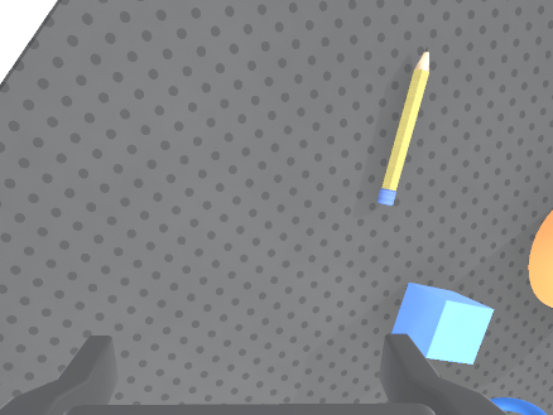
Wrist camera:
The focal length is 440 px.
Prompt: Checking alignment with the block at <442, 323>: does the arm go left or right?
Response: right

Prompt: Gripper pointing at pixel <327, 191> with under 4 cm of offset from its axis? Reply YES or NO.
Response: NO

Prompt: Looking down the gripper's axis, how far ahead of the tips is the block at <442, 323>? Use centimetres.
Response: 11.9

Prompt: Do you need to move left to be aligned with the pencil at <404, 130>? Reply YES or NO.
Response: NO

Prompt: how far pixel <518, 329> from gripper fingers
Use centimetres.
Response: 30.0

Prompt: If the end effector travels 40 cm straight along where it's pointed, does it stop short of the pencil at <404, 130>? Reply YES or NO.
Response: NO

